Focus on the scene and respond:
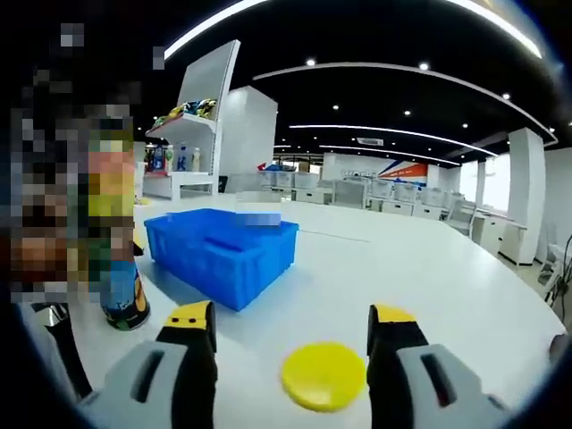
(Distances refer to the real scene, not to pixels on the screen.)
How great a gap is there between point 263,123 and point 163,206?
2.88m

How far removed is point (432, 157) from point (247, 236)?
6193 millimetres

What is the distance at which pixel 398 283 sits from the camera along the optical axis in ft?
0.85

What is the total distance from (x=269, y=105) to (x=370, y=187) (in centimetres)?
248.3

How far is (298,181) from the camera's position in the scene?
8.690ft

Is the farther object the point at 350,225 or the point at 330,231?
the point at 350,225

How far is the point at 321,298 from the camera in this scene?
230mm

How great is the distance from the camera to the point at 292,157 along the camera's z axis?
17.287 feet

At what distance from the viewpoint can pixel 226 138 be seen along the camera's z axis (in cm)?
273.1

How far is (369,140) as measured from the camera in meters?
4.77

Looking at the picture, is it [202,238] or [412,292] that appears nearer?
[412,292]

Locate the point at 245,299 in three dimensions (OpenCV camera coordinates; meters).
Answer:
(-0.058, 0.097, 0.196)

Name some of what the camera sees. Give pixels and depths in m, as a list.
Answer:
- yellow lid [323,374]: 0.108 m
- table [428,268]: 0.305 m

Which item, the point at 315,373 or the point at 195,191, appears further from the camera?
the point at 195,191

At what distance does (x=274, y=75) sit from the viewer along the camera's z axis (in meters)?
2.47

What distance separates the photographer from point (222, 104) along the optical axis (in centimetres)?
110.8

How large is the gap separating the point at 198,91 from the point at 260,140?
1972mm

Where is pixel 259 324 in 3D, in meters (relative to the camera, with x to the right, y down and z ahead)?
(-0.038, 0.116, 0.173)
